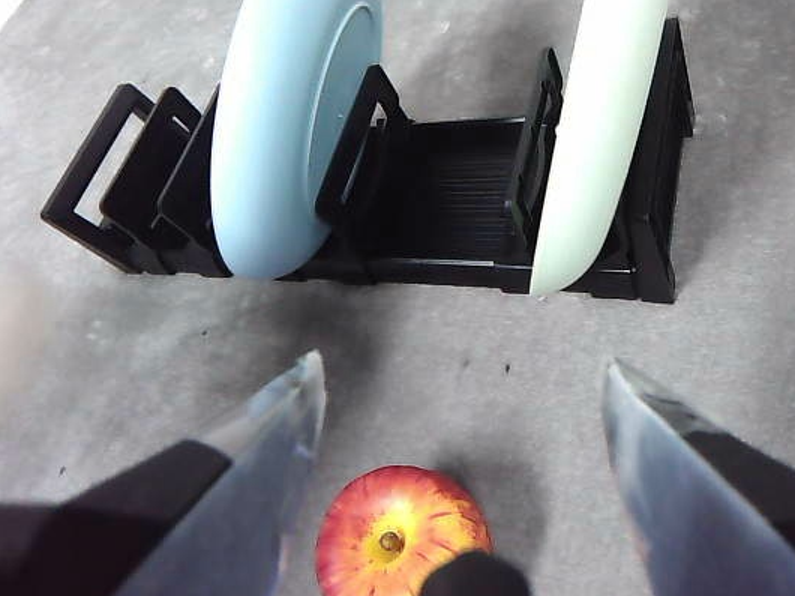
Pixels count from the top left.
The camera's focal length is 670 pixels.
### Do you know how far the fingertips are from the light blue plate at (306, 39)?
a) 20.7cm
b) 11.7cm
a)

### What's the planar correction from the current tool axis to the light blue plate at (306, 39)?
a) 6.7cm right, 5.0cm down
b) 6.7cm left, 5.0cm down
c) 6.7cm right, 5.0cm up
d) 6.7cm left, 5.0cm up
d)

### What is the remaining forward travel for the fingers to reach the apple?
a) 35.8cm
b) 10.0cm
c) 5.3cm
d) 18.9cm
b)

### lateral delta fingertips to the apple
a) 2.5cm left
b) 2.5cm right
a)

